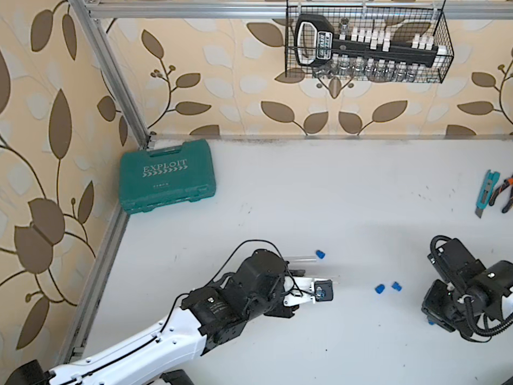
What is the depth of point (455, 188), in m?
1.110
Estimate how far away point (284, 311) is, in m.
0.718
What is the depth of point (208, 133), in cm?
125.8
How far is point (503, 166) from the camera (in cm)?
115.9
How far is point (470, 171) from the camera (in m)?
1.131
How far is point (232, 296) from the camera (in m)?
0.618
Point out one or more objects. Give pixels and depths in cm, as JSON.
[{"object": "green plastic tool case", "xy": [155, 177], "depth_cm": 107.4}, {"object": "black socket holder set", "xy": [316, 43], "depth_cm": 86.3}]
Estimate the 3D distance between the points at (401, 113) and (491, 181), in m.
0.319
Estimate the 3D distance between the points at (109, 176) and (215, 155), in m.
0.295
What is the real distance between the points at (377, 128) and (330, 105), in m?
0.172
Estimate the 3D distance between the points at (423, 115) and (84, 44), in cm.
92.9
